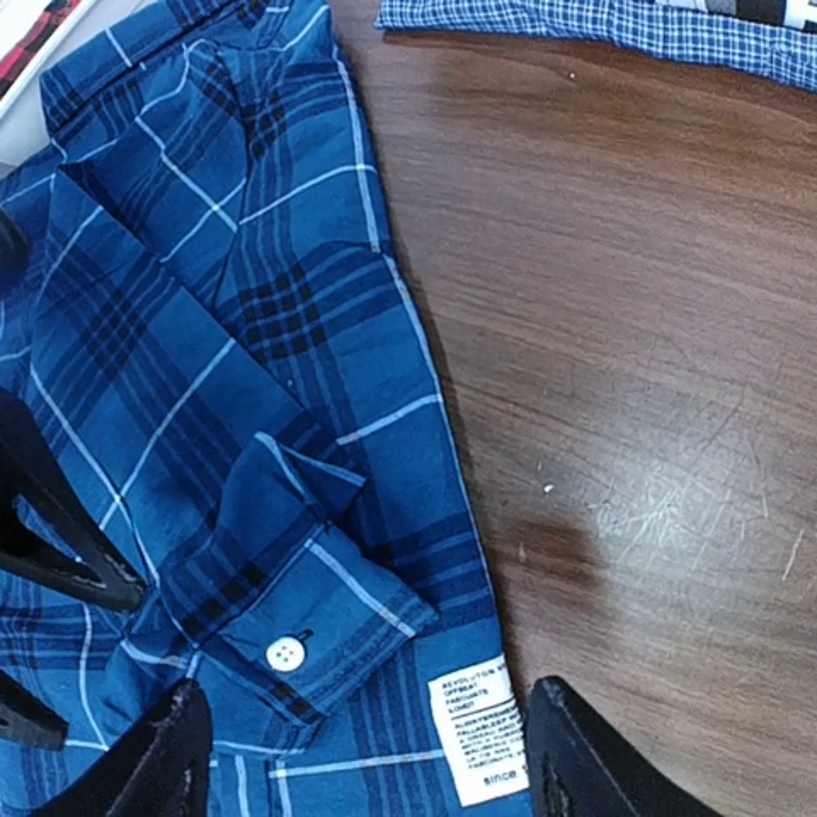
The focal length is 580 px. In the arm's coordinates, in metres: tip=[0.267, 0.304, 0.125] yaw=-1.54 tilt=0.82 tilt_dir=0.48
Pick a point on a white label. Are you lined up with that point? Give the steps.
White label: pixel (484, 727)
Where the gripper would land, going straight down: (494, 647)
Gap right in the image ≈ -0.003 m
Gap up in the image ≈ -0.028 m
Image right, in the arm's axes = (cos(yaw), sin(yaw)) = (cos(-1.54), sin(-1.54)) = (0.031, -1.000)
Image up, in the arm's axes = (-sin(yaw), cos(yaw)) = (1.000, 0.031)
Move = gap right × image right + gap up × image up = -0.003 × (0.031, -1.000) + (-0.028) × (1.000, 0.031) = (-0.028, 0.002) m
Target = tip + move = (0.267, 0.304) + (-0.028, 0.002) = (0.239, 0.306) m
Length of the move = √((-0.028)² + 0.002²) = 0.028 m
Lined up (within 0.02 m)? 0.028 ≥ 0.02, so no
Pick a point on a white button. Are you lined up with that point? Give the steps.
White button: pixel (286, 651)
Where the gripper would land, going straight down: (494, 647)
Gap right in the image ≈ -0.064 m
Gap up in the image ≈ 0.000 m
Image right, in the arm's axes = (cos(yaw), sin(yaw)) = (cos(-1.54), sin(-1.54)) = (0.031, -1.000)
Image up, in the arm's axes = (-sin(yaw), cos(yaw)) = (1.000, 0.031)
Move = gap right × image right + gap up × image up = -0.064 × (0.031, -1.000) + 0.000 × (1.000, 0.031) = (-0.002, 0.064) m
Target = tip + move = (0.267, 0.304) + (-0.002, 0.064) = (0.265, 0.368) m
Length of the move = √((-0.002)² + 0.064²) = 0.064 m
Lined up (within 0.02 m)? 0.064 ≥ 0.02, so no
